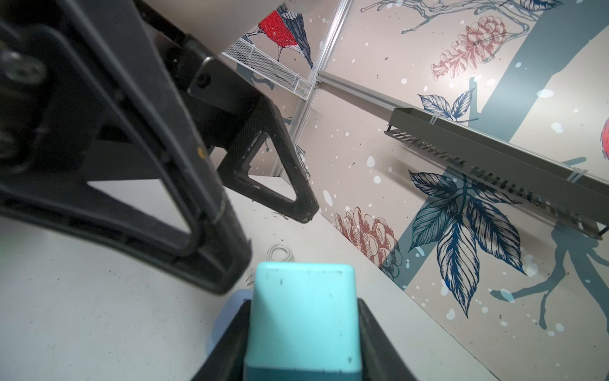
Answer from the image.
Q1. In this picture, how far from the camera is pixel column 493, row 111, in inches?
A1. About 20.8 inches.

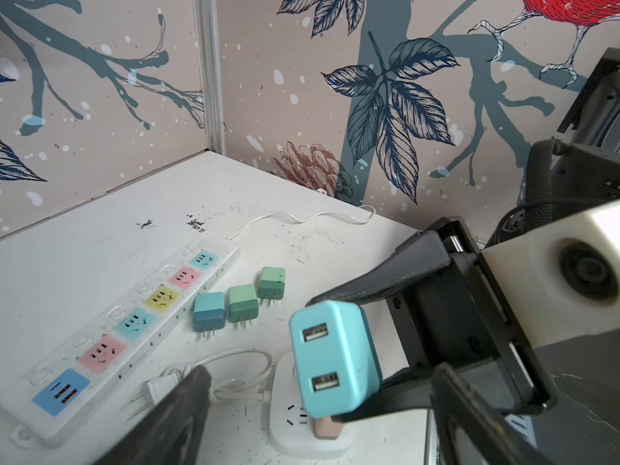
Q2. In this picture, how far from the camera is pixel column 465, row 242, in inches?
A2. About 6.0 inches.

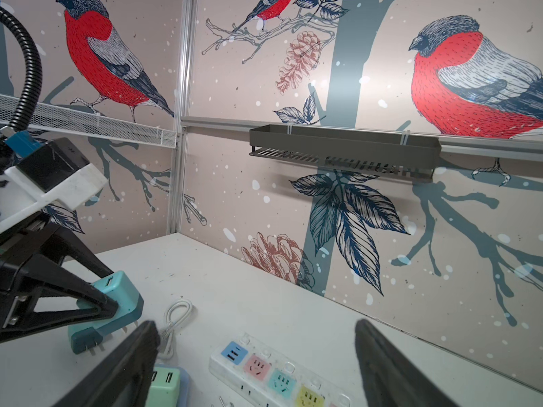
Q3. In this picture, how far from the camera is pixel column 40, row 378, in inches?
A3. About 11.9 inches.

